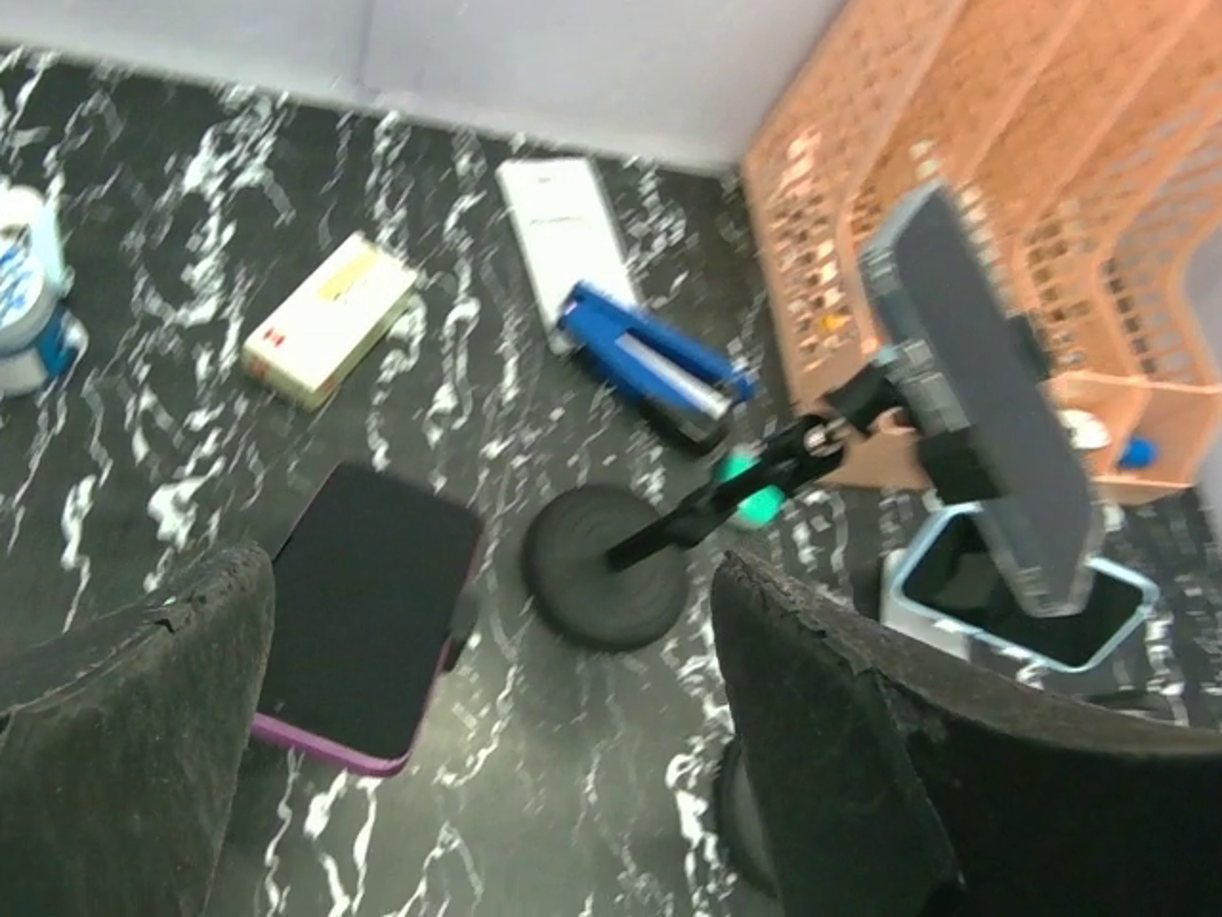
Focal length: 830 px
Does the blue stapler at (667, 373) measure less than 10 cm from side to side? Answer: yep
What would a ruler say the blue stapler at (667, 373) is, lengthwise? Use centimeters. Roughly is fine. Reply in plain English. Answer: Roughly 14 cm.
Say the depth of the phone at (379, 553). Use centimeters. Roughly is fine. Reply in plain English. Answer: It's about 32 cm away.
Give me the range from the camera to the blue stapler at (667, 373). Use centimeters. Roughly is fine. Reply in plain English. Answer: The camera is 59 cm from the blue stapler at (667, 373).
